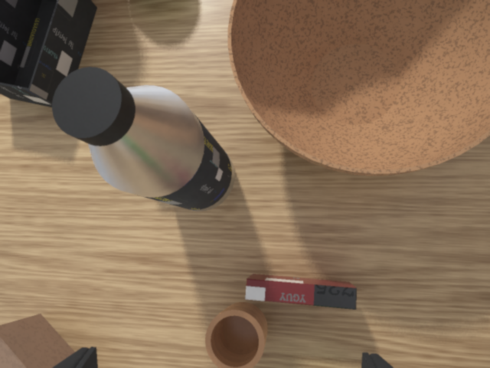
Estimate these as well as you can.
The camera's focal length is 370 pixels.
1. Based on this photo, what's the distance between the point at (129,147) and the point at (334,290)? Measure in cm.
17.0 centimeters
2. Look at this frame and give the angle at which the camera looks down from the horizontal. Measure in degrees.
78 degrees
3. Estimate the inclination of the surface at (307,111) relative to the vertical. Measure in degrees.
51 degrees
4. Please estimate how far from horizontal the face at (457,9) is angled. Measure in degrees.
59 degrees
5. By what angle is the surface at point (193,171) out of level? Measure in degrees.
90 degrees
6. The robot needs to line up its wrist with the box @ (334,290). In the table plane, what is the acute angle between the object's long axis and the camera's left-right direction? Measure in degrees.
4 degrees
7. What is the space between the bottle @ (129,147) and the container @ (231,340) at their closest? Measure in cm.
7.9 centimeters
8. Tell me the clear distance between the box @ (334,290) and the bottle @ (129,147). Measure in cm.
6.4 centimeters
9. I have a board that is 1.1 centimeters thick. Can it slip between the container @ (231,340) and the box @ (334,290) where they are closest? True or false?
false
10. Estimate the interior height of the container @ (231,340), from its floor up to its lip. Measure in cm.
3.7 centimeters
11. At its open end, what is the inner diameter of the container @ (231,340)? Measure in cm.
3.4 centimeters
